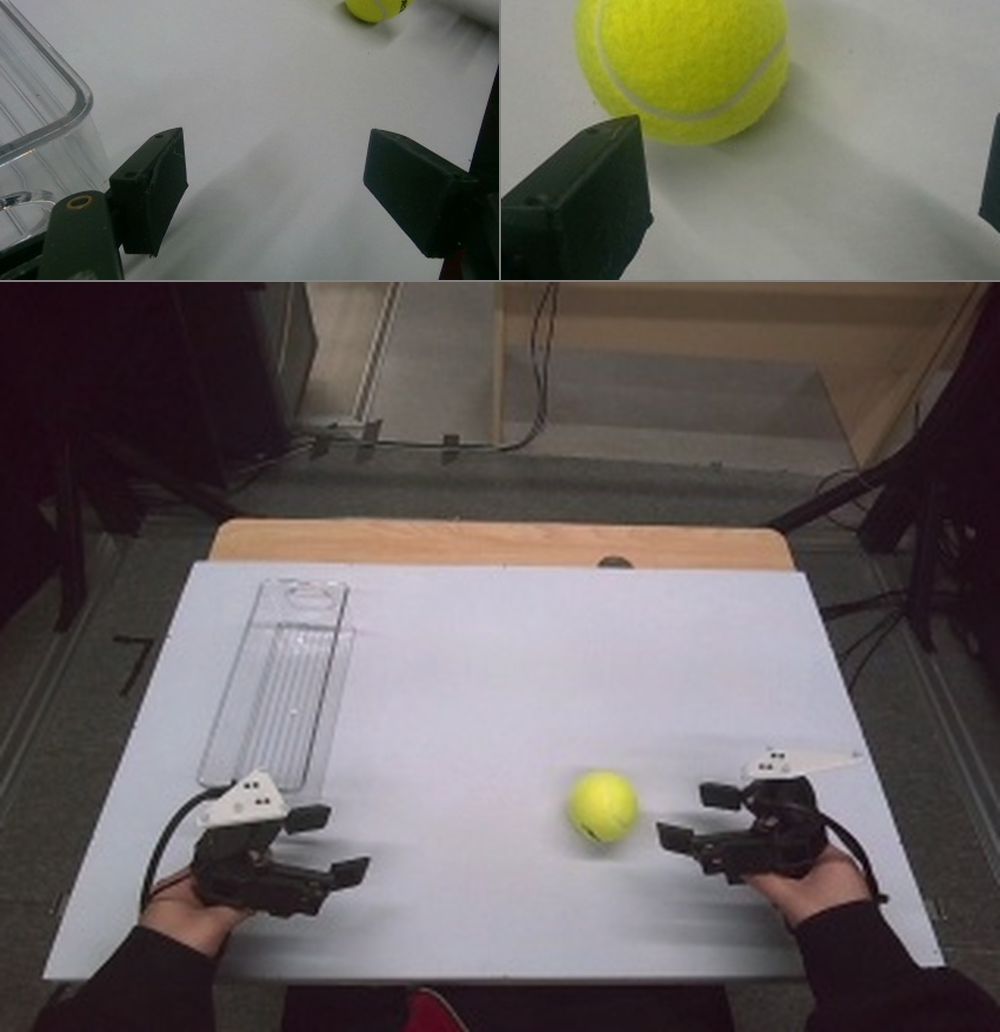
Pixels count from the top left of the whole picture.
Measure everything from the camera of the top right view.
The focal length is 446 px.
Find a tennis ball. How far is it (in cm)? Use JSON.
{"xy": [684, 35], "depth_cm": 11.2}
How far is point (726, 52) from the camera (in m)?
0.116
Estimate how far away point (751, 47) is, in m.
0.120
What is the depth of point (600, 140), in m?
0.085
